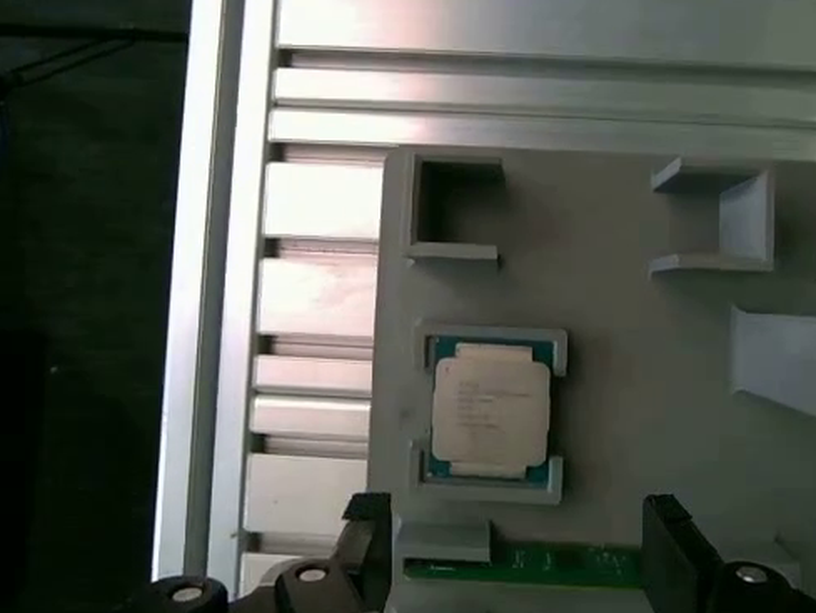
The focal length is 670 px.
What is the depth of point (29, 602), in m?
1.077
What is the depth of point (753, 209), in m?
0.222
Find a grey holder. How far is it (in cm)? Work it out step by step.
Position in the image: (721, 201)
Edges: (711, 161), (711, 269)
Apparent size = 269 - 161 = 108 px
Real size ≈ 3.6 cm
Depth = focal length * real size / apparent size = 670 * 3.6 / 108 = 22.3 cm
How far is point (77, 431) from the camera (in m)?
1.088
